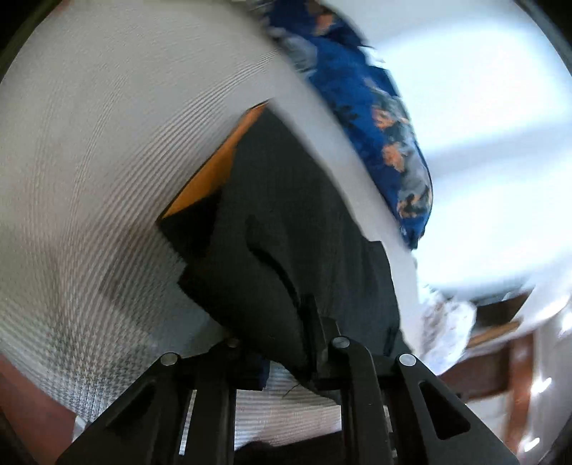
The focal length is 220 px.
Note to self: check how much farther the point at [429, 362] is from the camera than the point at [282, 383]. I'd say 29.4 inches.
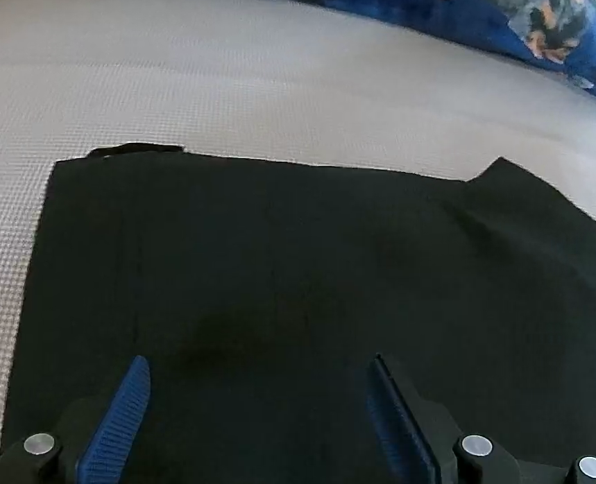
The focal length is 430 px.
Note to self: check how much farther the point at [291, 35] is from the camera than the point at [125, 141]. I'd say 5.1 inches.
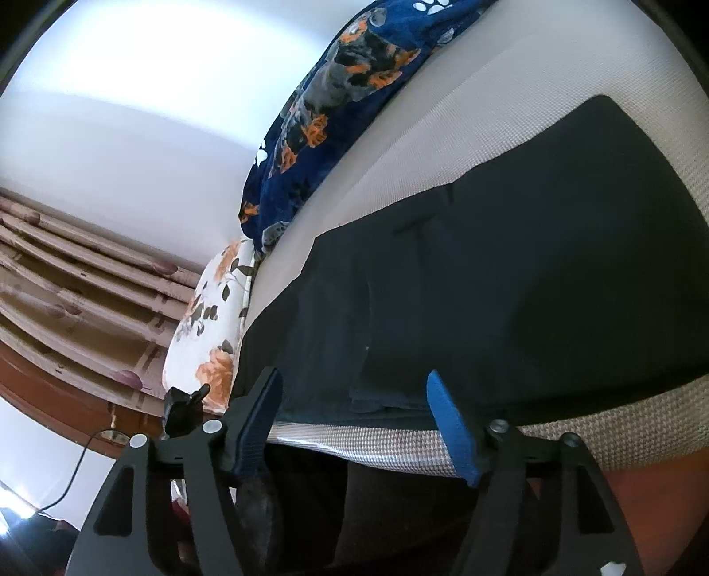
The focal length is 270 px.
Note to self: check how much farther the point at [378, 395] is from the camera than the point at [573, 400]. I'd say 3.9 inches.
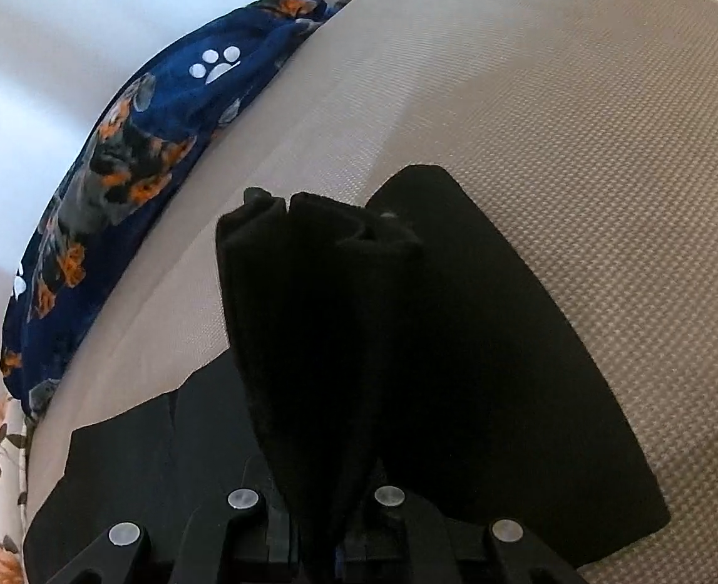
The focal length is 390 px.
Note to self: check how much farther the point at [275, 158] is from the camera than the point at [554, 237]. I'd say 7.4 inches.
